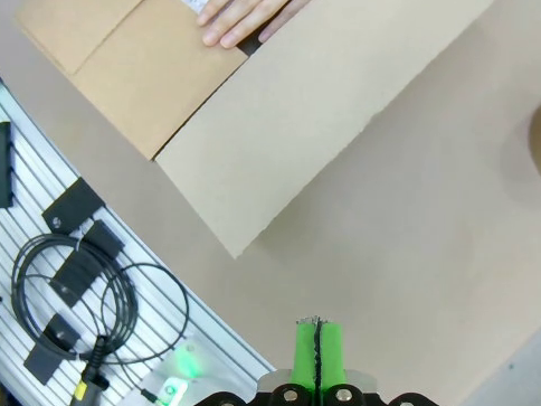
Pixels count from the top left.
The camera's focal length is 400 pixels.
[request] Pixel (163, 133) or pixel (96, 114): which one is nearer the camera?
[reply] Pixel (163, 133).
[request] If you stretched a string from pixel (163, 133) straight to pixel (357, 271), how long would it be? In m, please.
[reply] About 0.25 metres.
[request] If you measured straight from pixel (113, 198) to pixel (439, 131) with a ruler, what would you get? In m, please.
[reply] About 0.38 metres.
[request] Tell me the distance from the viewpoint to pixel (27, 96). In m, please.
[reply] About 0.45 metres.
